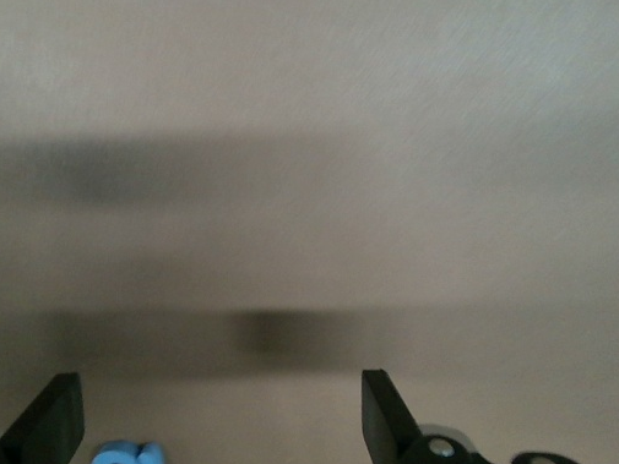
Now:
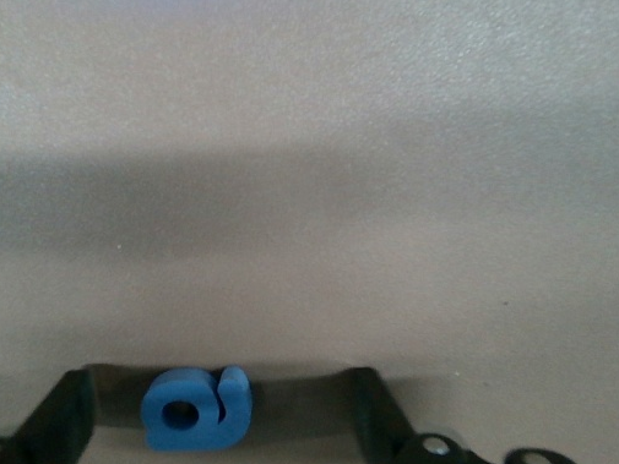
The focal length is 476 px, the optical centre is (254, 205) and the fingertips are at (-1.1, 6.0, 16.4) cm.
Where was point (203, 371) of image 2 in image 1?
[133, 444]
